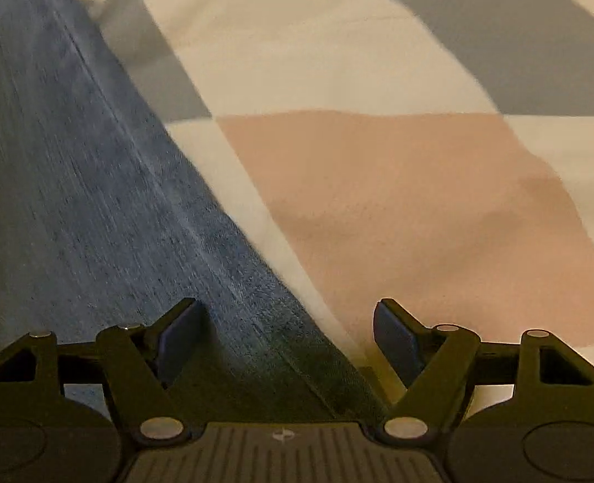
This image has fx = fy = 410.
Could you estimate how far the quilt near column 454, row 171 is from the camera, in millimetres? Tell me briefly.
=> 183 mm or so.
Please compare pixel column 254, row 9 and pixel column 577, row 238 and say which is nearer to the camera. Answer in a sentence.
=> That would be pixel column 577, row 238.
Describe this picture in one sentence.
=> A piece of blue denim-like fabric lies over cloth patterned with cream, grey and peach blocks, with a dark gripper along the bottom edge.
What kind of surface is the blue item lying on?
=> It is lying on a cloth with a pattern of cream, grey and peach blocks.
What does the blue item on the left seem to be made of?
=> Woven fabric, probably denim
